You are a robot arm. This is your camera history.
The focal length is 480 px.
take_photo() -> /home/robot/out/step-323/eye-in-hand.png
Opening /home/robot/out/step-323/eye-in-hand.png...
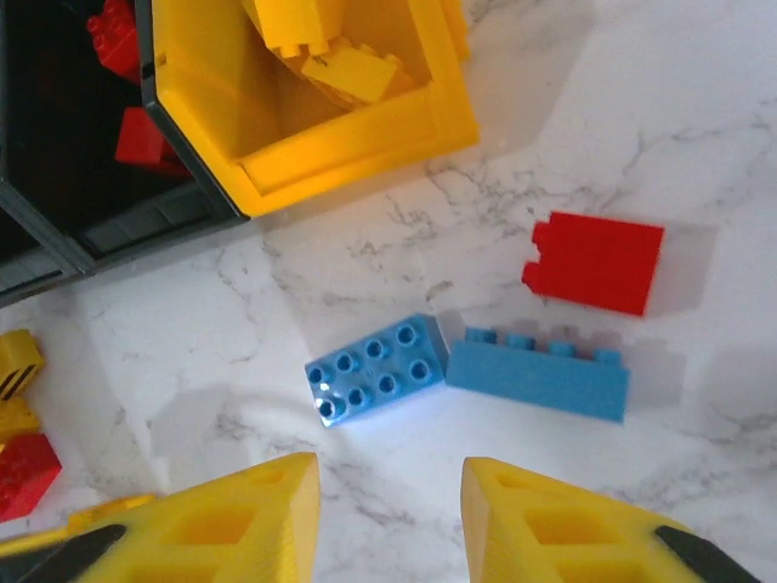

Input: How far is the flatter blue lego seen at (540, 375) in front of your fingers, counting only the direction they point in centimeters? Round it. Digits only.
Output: 7
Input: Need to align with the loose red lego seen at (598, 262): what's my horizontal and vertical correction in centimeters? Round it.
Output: right by 7, up by 1
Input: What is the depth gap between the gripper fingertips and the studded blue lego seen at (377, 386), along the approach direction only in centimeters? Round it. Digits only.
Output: 10
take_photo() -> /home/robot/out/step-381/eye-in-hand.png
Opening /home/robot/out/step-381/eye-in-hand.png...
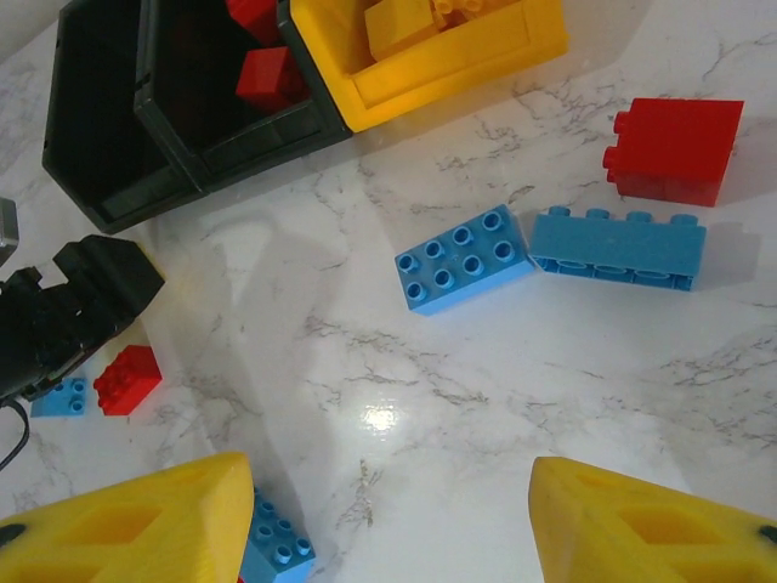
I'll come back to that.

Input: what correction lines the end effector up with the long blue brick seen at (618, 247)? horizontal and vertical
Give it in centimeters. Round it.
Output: right by 9, up by 1
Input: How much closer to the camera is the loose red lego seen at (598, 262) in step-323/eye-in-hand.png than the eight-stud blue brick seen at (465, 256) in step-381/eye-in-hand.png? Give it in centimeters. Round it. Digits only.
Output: 7
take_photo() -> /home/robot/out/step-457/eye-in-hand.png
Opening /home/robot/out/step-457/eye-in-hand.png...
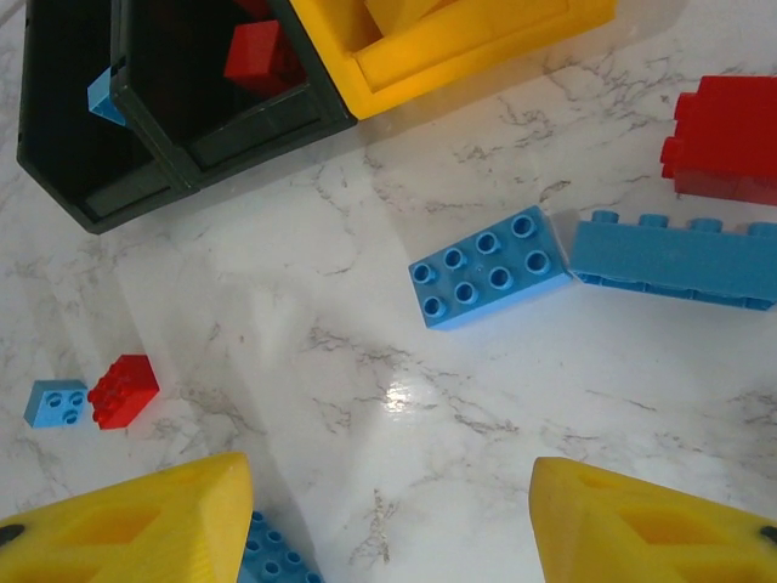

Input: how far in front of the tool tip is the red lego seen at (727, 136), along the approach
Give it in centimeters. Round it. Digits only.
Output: 9
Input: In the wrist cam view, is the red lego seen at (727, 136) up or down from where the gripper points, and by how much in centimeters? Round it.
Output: up by 5
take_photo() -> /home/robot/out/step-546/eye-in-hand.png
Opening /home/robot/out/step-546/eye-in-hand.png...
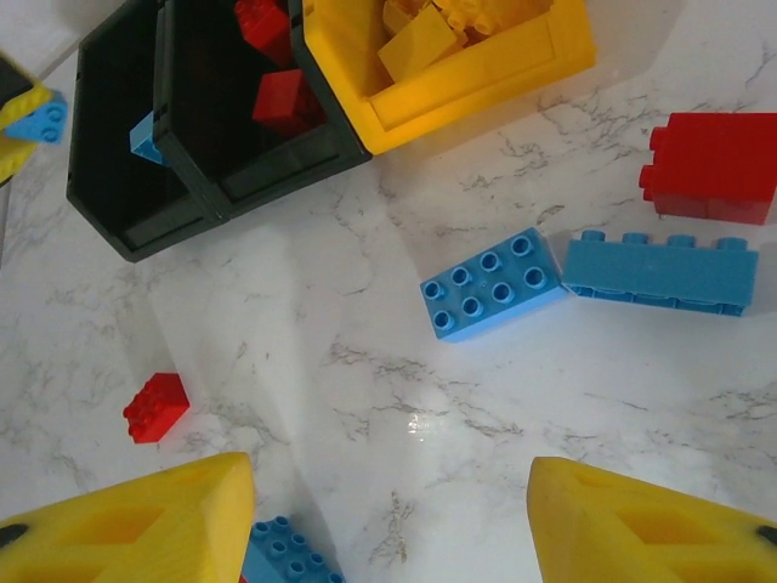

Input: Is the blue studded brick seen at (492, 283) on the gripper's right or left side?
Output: right
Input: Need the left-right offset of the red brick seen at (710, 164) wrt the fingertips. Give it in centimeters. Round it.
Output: right by 12
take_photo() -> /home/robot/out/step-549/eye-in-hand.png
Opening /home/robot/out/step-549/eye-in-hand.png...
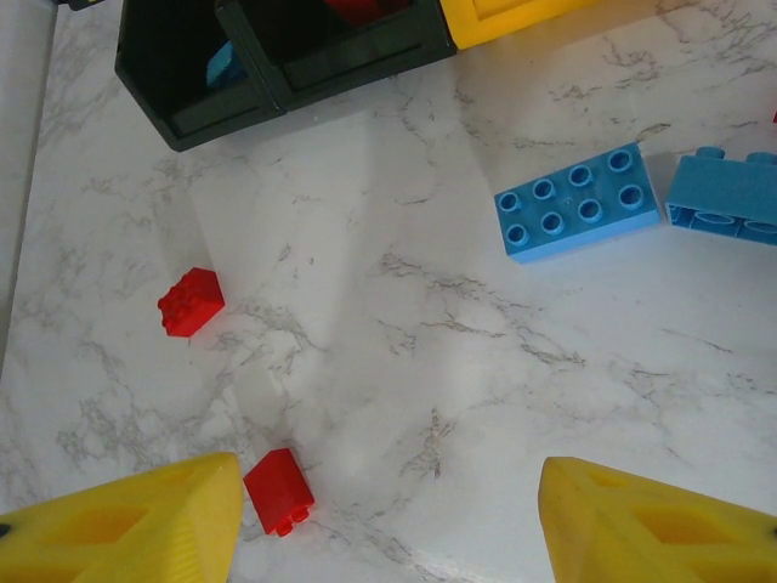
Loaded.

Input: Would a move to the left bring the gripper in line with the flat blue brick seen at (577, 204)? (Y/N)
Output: N
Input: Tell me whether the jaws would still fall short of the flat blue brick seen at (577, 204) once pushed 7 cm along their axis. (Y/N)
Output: Y
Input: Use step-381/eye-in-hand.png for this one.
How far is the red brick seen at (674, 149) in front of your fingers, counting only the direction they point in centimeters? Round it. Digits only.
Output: 12
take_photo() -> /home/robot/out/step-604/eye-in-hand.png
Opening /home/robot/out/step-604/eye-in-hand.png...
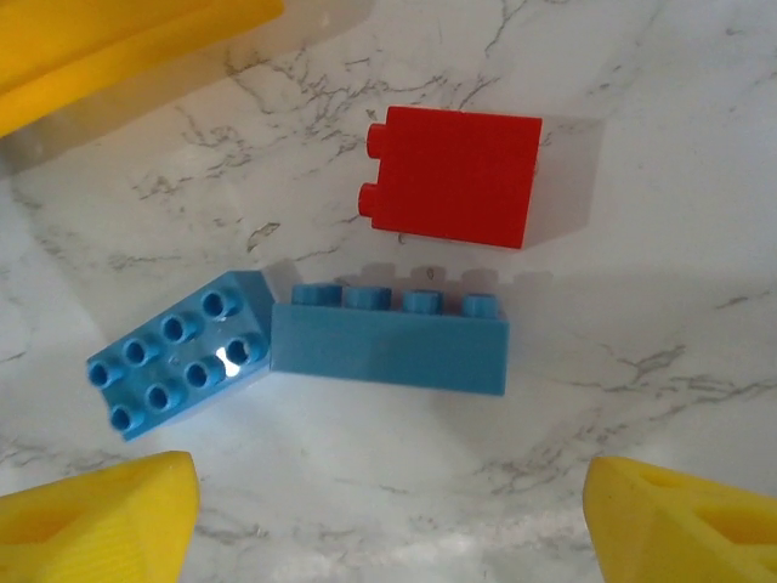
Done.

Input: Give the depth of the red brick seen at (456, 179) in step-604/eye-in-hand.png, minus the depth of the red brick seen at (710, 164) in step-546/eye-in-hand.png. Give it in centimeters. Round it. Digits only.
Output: -5
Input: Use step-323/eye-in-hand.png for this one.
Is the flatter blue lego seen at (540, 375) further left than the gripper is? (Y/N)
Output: N
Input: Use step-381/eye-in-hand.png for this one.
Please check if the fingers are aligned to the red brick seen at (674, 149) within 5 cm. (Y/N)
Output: N
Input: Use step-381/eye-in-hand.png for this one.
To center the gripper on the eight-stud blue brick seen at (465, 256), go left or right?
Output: right
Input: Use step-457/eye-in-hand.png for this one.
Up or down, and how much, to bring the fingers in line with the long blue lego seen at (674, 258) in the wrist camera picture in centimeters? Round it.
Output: up by 2
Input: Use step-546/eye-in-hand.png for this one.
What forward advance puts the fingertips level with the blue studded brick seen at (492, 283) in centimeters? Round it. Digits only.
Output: 14
